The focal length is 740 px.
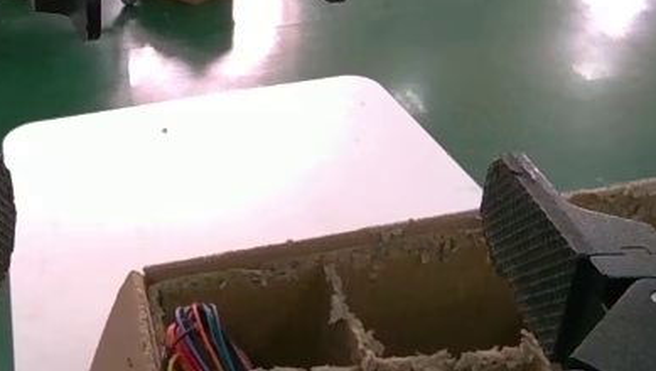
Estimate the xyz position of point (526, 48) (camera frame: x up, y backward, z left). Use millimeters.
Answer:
(544, -3029, -760)

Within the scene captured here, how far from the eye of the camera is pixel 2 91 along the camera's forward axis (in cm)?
253.2

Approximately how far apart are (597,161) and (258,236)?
1.848 meters

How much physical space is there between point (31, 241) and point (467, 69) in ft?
7.469

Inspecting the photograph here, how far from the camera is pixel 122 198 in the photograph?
2.875 feet

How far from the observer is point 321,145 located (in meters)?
0.991

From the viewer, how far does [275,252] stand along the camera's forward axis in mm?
452

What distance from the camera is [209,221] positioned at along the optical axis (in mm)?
853

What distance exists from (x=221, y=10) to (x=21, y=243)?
98.86 inches

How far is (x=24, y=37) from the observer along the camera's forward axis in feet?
9.433

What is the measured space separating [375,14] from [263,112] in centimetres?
226.5

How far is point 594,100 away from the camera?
2.744 metres

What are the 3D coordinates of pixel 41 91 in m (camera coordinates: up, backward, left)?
(0.340, -2.551, 1.048)

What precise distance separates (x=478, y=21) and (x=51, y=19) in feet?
5.975

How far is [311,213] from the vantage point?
87.5 cm

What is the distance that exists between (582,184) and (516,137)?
0.890 feet

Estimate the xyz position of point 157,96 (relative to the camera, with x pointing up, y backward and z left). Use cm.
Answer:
(31.8, -257.6, 61.4)

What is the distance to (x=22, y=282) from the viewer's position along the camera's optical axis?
75.2cm
